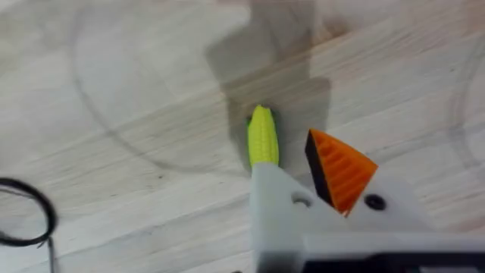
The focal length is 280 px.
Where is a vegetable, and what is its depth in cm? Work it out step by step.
Pixel: (263, 136)
Edge pixels: (247, 136), (277, 134)
Apparent size = sqrt((277 - 247)^2 + (136 - 134)^2) = 30 px
Real size ≈ 3.3 cm
Depth = focal length * real size / apparent size = 280 * 3.3 / 30 = 30.8 cm
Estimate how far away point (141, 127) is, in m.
0.31
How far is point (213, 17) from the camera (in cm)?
27.4
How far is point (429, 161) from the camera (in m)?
0.33
